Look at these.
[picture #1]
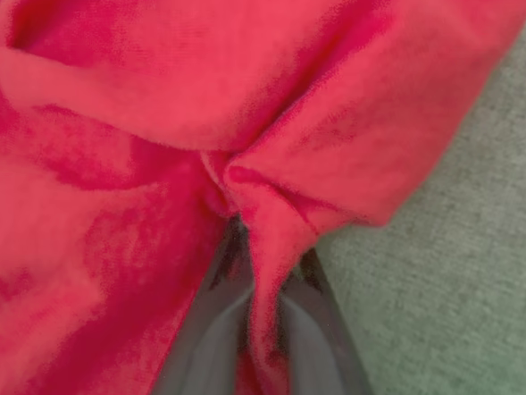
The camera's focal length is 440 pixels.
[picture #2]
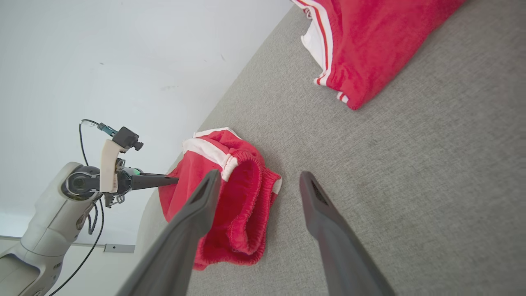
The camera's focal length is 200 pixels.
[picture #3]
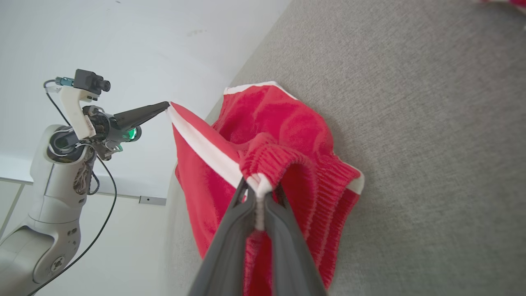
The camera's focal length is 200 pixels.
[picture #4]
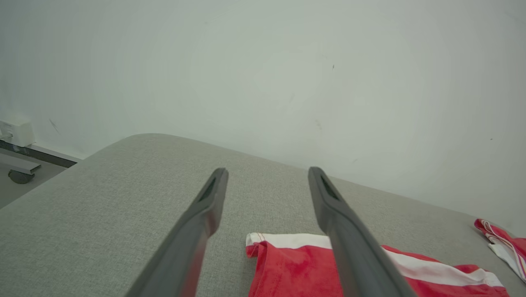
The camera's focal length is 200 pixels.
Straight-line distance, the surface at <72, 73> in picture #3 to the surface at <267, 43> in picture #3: 0.614 m.
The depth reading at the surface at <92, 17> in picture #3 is 0.427 m.
